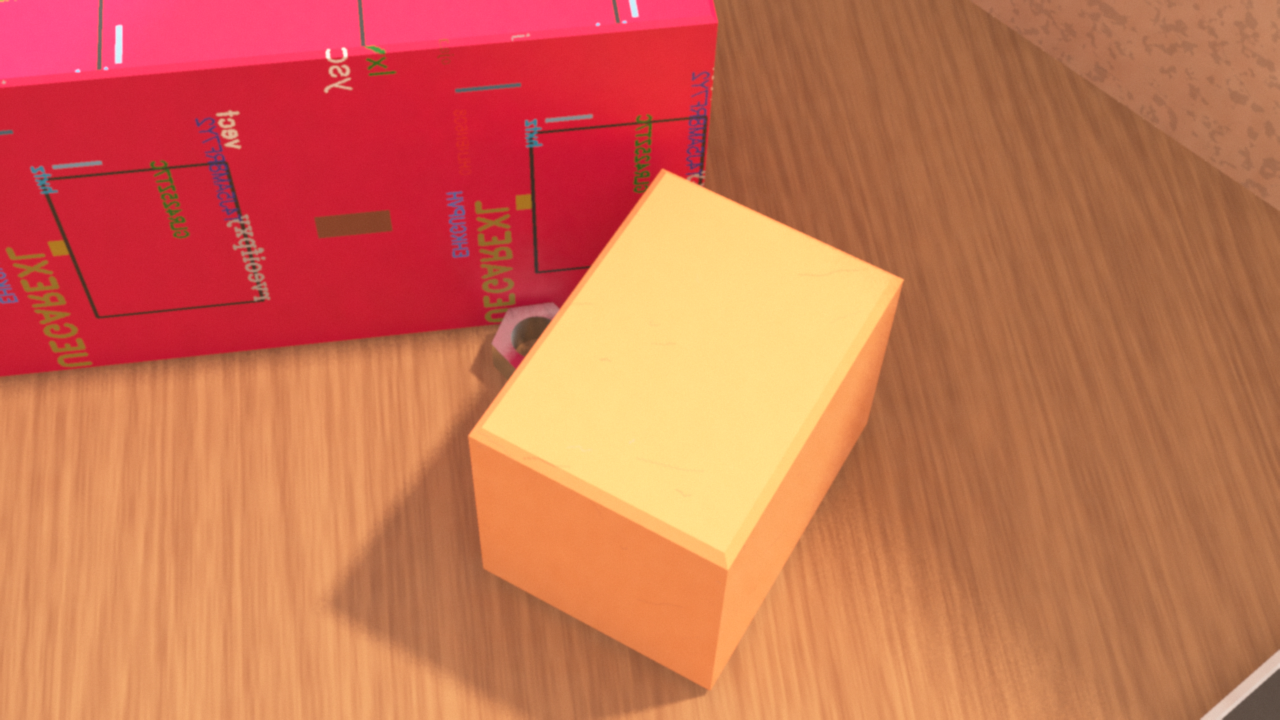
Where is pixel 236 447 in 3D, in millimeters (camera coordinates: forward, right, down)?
(286, -65, 14)

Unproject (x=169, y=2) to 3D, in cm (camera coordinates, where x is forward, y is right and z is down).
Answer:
(24.4, -6.4, -4.9)

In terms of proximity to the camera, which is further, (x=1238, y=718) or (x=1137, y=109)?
(x=1137, y=109)

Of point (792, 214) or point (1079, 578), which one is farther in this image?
point (792, 214)

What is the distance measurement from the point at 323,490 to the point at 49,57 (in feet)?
0.265

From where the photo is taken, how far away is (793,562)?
0.277 m

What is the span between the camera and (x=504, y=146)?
261 millimetres

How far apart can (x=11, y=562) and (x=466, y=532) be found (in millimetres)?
70

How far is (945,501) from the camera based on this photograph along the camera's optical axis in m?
0.284

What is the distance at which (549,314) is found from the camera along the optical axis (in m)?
0.293

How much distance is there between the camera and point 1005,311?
30.4cm

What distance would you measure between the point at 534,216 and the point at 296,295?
0.041 metres

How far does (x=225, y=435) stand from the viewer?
287mm

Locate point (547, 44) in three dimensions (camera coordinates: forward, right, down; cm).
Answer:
(24.4, -1.3, -4.3)

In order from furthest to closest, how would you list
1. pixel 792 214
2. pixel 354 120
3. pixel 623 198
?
pixel 792 214 > pixel 623 198 > pixel 354 120

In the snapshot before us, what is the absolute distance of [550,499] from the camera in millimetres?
242

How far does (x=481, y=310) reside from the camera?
29.5 cm

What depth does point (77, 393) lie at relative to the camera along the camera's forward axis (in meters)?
0.291

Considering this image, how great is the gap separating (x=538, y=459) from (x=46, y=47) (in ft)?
0.283

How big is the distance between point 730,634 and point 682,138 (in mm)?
73

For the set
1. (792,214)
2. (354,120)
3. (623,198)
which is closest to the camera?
(354,120)

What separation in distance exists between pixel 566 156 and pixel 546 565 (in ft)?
0.199

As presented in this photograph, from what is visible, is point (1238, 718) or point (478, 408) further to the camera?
point (478, 408)
